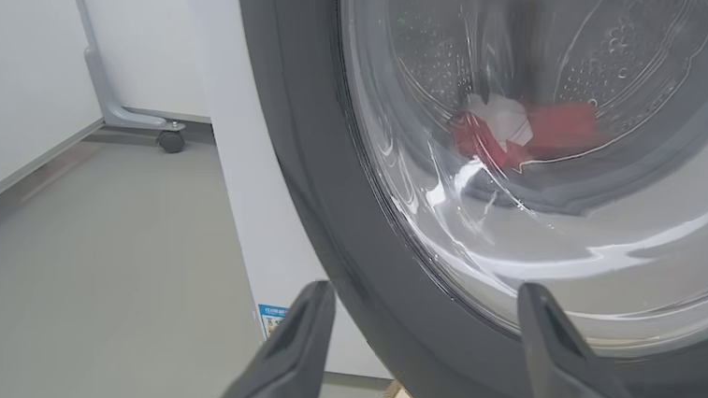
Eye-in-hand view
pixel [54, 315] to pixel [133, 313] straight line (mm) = 106
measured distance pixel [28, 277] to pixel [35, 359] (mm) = 179
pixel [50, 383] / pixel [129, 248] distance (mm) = 257
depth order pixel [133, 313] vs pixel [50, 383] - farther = pixel [133, 313]
